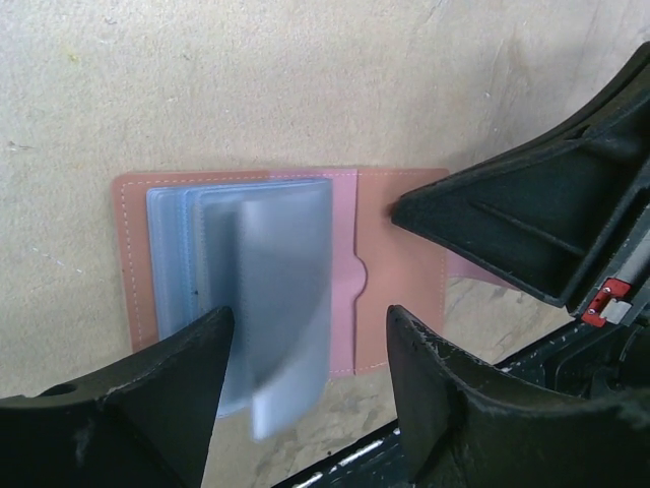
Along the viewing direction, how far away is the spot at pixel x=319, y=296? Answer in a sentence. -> The spot at pixel x=319, y=296 is at a depth of 17.4 cm.
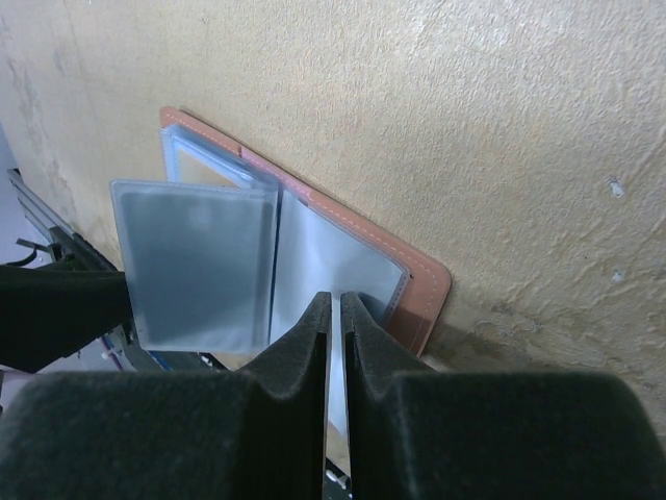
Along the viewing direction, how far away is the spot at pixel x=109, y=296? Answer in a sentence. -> The spot at pixel x=109, y=296 is at a depth of 16.9 cm.
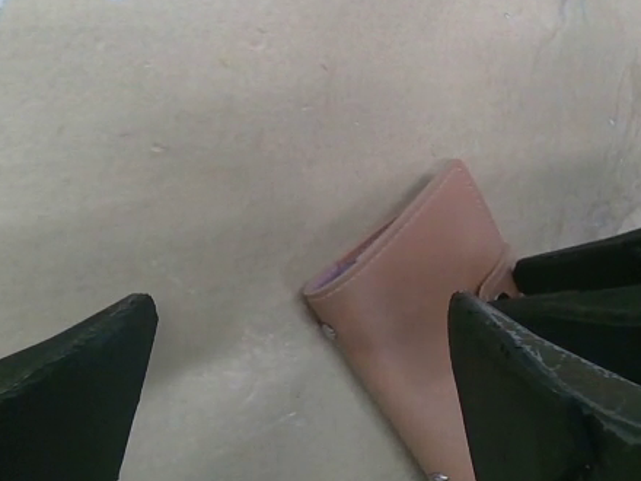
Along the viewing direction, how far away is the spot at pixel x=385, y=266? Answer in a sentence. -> The spot at pixel x=385, y=266 is at a depth of 18.7 cm.
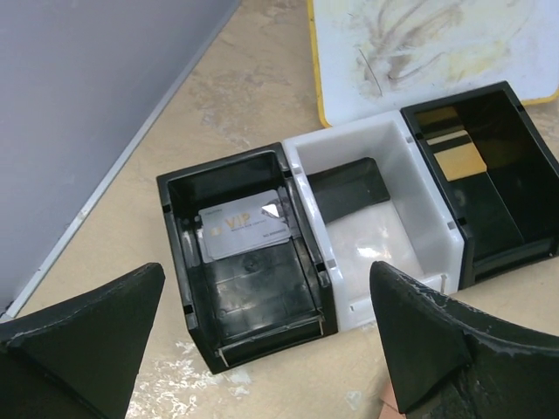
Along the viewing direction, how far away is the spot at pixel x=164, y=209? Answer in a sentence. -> The spot at pixel x=164, y=209 is at a depth of 30.1 cm.
